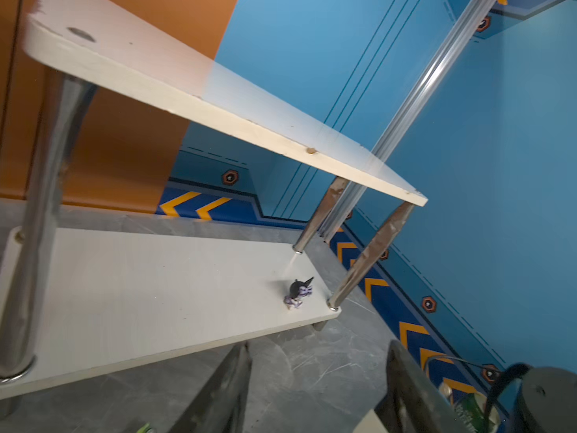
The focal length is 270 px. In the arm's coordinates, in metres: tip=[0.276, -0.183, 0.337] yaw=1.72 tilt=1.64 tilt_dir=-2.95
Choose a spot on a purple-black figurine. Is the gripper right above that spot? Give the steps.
Purple-black figurine: at (300, 289)
Where the gripper would land: below the picture
Gap right in the picture ~ 0.099 m
Gap up in the picture ~ 0.320 m
Picture right, in the arm's axes = (cos(yaw), sin(yaw)) = (cos(1.72), sin(1.72)) = (-0.149, 0.989)
Picture up, in the arm's axes = (-sin(yaw), cos(yaw)) = (-0.989, -0.149)
Move = gap right * picture right + gap up * picture up = 0.099 * (-0.149, 0.989) + 0.320 * (-0.989, -0.149) = (-0.331, 0.050) m
Target = tip + move = (0.276, -0.183) + (-0.331, 0.050) = (-0.055, -0.133) m
Length of the move = sqrt((-0.331)**2 + 0.050**2) = 0.335 m
Lined up (within 0.02 m)? 0.335 >= 0.02, so no
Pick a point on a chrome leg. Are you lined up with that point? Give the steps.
Chrome leg: at (394, 223)
Where the gripper would land: below the picture
Gap right in the picture ~ 0.196 m
Gap up in the picture ~ 0.377 m
Picture right, in the arm's axes = (cos(yaw), sin(yaw)) = (cos(1.72), sin(1.72)) = (-0.149, 0.989)
Picture up, in the arm's axes = (-sin(yaw), cos(yaw)) = (-0.989, -0.149)
Move = gap right * picture right + gap up * picture up = 0.196 * (-0.149, 0.989) + 0.377 * (-0.989, -0.149) = (-0.402, 0.138) m
Target = tip + move = (0.276, -0.183) + (-0.402, 0.138) = (-0.126, -0.045) m
Length of the move = sqrt((-0.402)**2 + 0.138**2) = 0.425 m
Lined up (within 0.02 m)? 0.425 >= 0.02, so no
